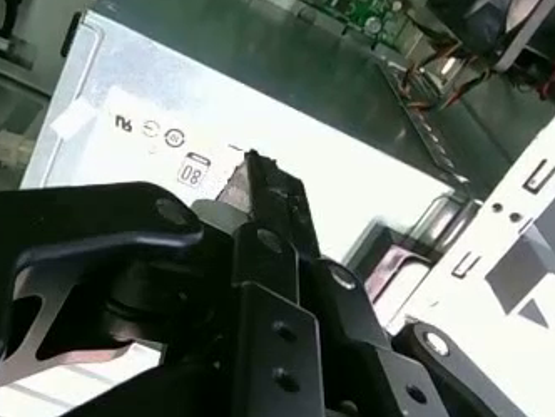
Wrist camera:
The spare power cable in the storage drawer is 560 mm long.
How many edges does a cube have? 12 edges
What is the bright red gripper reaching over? The gripper is black, not red; it's over a metal box.
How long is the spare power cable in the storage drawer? 560 mm
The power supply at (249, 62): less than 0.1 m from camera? no
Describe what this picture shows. A black robotic gripper is held over a silvery metal box with printed symbols, with electronics and wires around it.
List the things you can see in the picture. Black gripper, metal box with printed symbols, green circuit board, wires, white metal panel
